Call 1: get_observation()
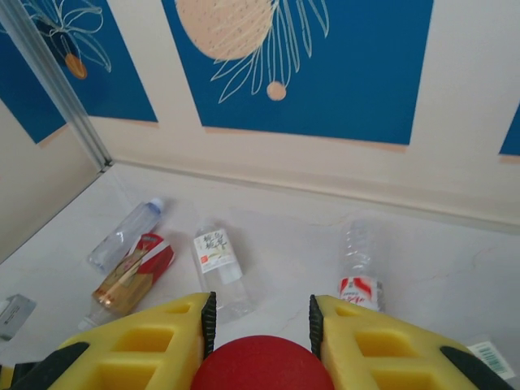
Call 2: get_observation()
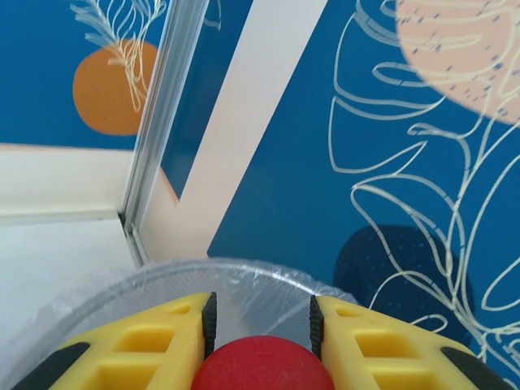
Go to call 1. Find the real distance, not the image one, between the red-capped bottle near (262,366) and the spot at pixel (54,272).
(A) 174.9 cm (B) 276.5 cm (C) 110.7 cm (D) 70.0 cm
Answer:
D
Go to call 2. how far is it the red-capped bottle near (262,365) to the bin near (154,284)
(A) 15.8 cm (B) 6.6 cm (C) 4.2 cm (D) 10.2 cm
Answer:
A
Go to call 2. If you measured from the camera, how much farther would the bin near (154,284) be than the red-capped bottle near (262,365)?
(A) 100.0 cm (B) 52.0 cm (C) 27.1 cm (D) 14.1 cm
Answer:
D
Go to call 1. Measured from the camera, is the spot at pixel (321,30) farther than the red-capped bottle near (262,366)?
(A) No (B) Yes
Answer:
B
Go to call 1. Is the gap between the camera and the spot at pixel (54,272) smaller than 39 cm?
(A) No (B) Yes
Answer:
A
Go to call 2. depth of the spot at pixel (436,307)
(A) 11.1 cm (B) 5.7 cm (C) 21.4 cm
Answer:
C
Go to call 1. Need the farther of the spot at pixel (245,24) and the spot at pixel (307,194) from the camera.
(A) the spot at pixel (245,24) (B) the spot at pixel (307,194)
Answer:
B
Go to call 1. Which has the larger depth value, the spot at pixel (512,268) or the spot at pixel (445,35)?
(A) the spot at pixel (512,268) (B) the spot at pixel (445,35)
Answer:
A
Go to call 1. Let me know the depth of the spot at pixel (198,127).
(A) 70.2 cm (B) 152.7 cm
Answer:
A
